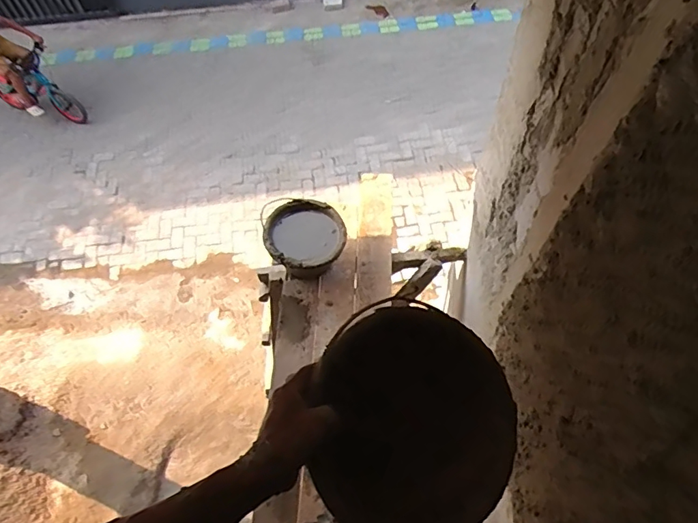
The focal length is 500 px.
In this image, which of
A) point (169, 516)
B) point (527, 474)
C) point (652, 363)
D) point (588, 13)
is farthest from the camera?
point (527, 474)

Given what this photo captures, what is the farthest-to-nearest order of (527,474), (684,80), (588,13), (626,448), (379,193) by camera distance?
(379,193) > (527,474) > (588,13) > (626,448) > (684,80)

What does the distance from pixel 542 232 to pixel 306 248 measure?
2.531ft

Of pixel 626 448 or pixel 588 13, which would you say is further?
pixel 588 13

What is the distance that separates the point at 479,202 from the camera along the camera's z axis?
152.4cm

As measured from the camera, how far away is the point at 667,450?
0.612 meters

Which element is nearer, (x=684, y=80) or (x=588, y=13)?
(x=684, y=80)

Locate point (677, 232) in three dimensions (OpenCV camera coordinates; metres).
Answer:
(0.383, -0.034, 0.587)

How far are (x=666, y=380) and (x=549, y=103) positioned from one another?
63.1 cm

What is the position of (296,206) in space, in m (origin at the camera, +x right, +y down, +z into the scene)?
(-0.167, -0.175, 1.581)

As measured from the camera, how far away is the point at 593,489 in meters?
0.806

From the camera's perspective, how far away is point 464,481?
0.546 m

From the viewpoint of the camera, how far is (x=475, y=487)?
54.5 cm

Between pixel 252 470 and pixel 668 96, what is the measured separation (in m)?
0.630

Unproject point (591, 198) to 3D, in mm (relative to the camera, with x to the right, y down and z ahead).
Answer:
(391, -101, 809)

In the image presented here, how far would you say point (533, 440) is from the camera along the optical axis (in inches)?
44.04

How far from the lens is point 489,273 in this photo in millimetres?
1444

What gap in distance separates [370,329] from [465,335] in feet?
0.358

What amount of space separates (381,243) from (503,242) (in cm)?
45.6

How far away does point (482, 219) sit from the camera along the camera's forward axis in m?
1.525

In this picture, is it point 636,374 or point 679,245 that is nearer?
point 679,245

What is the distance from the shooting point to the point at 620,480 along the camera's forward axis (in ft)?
2.378

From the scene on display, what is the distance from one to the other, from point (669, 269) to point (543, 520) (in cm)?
66.6
